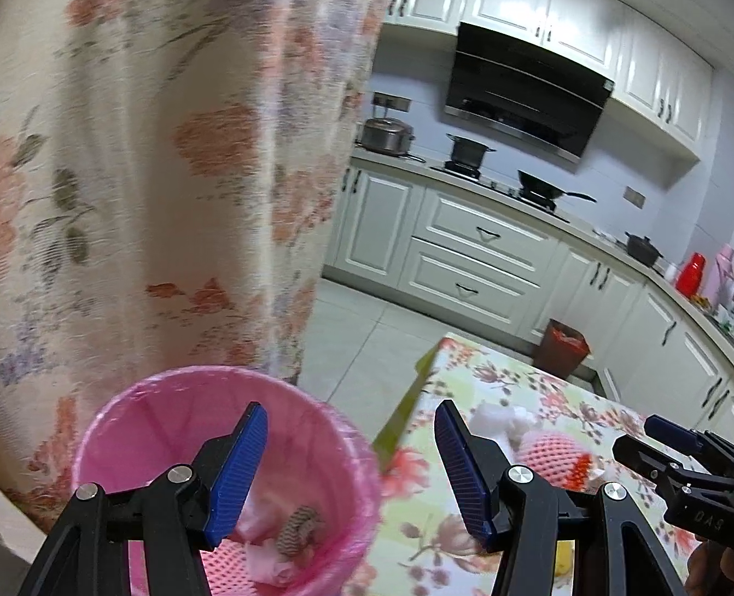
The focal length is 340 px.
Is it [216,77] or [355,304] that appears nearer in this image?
[216,77]

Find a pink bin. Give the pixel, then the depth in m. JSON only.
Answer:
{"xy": [154, 418], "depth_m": 0.271}

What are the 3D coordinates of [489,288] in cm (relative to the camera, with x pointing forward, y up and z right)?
(172.8, 5.6, 65.4)

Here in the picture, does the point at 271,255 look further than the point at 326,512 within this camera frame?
Yes

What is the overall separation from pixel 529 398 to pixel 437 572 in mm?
343

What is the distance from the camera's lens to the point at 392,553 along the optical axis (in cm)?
24.3

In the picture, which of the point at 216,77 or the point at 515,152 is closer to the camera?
the point at 216,77

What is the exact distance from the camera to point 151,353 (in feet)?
0.954

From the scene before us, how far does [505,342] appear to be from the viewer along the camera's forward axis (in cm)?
182.6

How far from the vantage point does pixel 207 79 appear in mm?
210

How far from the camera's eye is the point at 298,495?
1.066ft

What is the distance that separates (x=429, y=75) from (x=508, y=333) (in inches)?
66.86

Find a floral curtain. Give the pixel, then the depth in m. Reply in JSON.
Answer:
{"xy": [105, 183], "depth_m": 0.183}

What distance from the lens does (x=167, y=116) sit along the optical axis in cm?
20.8

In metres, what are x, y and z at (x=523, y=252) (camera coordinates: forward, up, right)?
(1.600, 0.243, 0.806)

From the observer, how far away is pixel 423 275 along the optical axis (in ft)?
5.985

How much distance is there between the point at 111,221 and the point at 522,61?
6.645ft

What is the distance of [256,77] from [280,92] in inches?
3.97

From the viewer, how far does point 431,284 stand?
182.6 centimetres
